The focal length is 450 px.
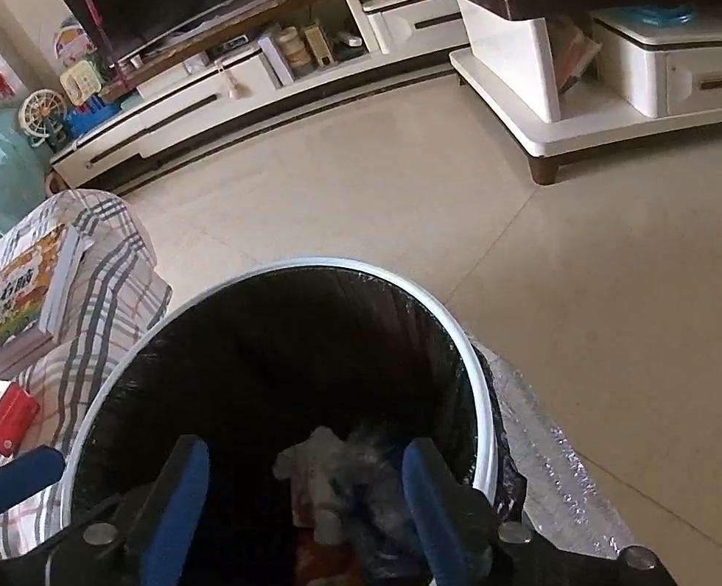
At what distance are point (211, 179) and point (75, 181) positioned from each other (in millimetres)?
826

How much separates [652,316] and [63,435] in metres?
0.836

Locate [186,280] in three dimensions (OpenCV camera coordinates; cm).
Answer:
(-49.2, -3.9, 121.8)

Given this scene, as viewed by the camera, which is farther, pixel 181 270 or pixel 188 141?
pixel 188 141

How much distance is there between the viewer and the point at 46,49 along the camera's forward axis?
5.269ft

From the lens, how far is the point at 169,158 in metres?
1.773

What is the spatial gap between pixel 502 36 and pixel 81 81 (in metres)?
1.748

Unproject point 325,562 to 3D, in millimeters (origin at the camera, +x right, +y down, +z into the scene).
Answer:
(-19, 179, 263)

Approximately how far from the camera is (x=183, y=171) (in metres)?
1.735

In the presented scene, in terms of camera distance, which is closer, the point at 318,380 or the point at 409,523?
the point at 409,523

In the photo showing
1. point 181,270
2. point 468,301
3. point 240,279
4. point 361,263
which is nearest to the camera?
point 361,263

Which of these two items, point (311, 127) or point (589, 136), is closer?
point (589, 136)

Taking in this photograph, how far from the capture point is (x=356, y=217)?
3.717 ft

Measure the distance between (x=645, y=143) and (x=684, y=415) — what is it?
2.317 feet

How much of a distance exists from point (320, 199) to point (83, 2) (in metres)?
1.372

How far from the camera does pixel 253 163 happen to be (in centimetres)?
153.6

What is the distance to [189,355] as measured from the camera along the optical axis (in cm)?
24.1

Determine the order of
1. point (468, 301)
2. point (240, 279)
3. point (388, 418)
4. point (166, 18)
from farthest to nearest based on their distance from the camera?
1. point (166, 18)
2. point (468, 301)
3. point (388, 418)
4. point (240, 279)

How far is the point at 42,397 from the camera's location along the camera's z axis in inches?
10.31

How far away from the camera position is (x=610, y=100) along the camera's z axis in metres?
0.917

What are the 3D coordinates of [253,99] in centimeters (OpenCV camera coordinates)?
(-39.2, -75.8, 160.8)

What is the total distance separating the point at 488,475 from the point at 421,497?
4.2 cm

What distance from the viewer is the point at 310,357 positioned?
0.846ft
